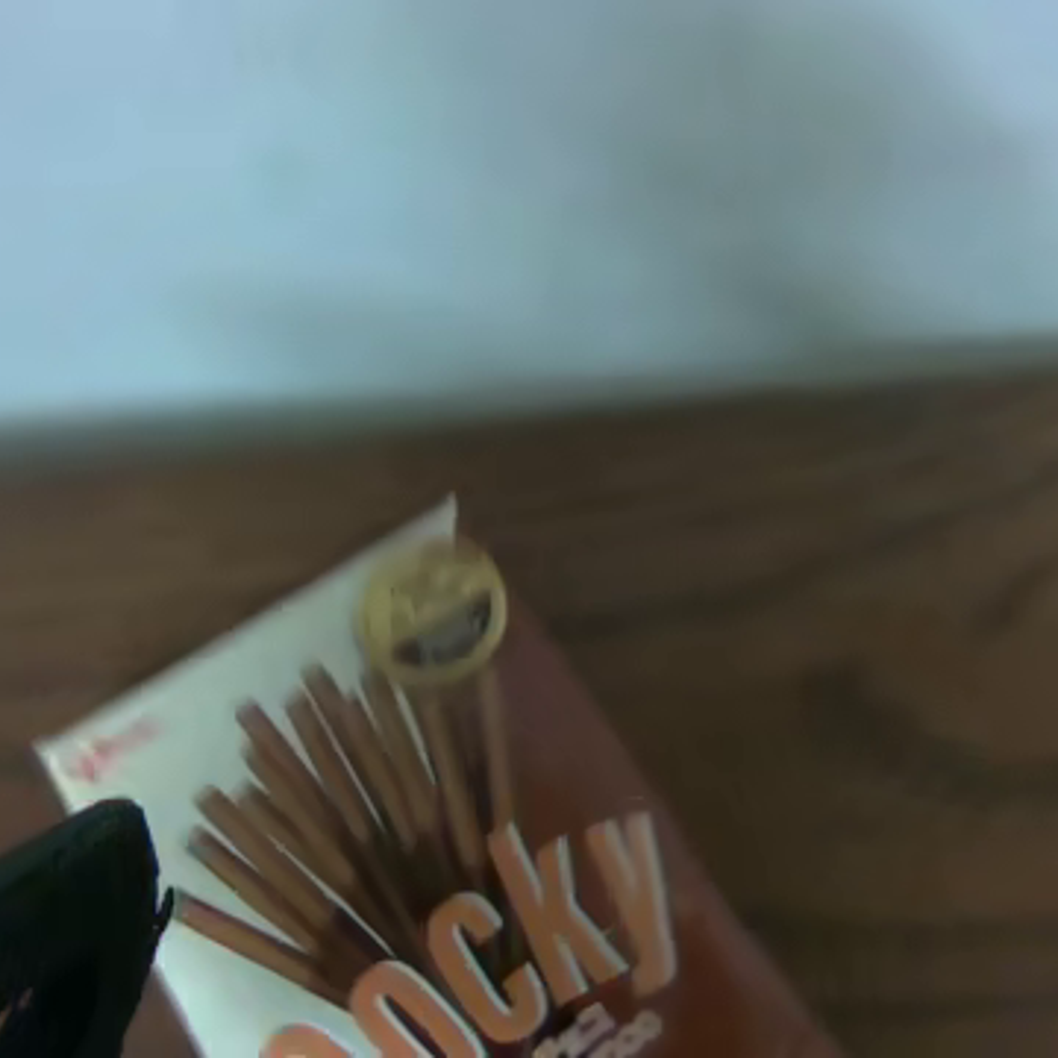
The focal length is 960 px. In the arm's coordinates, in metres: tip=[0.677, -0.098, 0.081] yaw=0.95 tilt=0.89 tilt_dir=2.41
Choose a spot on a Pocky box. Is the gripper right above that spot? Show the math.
Pocky box: at (465, 883)
Where the gripper would land: (556, 909)
Gap right in the picture ~ -0.014 m
Gap up in the picture ~ 0.004 m
Picture right, in the arm's axes = (cos(yaw), sin(yaw)) = (cos(0.95), sin(0.95)) = (0.582, 0.813)
Picture up, in the arm's axes = (-sin(yaw), cos(yaw)) = (-0.813, 0.582)
Move = gap right * picture right + gap up * picture up = -0.014 * (0.582, 0.813) + 0.004 * (-0.813, 0.582) = (-0.011, -0.009) m
Goal = tip + move = (0.677, -0.098) + (-0.011, -0.009) = (0.666, -0.107) m
Distance to move = sqrt((-0.011)**2 + (-0.009)**2) = 0.014 m
Lined up (within 0.02 m)? 0.014 < 0.02, so yes
